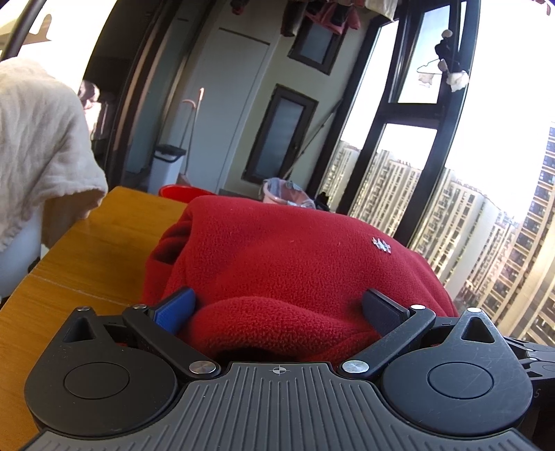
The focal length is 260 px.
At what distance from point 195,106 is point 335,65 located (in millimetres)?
1437

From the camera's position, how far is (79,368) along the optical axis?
50 millimetres

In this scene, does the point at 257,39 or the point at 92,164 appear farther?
the point at 257,39

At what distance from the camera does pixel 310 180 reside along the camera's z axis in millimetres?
2626

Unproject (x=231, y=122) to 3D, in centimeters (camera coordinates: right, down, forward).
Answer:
(-42.5, -97.4, 223.7)

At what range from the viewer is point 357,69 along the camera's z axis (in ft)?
7.12

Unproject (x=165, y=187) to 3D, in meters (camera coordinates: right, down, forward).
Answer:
(-0.511, -0.185, 1.100)

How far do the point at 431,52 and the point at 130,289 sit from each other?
205.2 centimetres

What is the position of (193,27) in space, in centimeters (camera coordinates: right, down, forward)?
(-76.5, -181.2, 172.3)

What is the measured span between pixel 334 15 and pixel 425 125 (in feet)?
4.10

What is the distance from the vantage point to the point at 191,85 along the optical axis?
6.547 ft

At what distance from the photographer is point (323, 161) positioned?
251.0 centimetres

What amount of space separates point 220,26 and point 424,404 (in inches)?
104.64

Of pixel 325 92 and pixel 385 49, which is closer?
pixel 385 49

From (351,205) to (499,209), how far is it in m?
1.21

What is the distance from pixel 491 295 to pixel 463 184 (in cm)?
57.0

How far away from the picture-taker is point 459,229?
1.06 metres

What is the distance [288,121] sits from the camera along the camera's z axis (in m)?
2.37

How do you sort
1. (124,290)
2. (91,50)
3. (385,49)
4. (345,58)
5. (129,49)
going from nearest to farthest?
(124,290), (91,50), (129,49), (385,49), (345,58)

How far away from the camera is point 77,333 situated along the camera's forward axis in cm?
6.7

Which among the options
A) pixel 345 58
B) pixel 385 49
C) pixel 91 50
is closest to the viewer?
pixel 91 50

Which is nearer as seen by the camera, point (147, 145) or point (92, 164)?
point (92, 164)

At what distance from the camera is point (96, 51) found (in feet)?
3.59
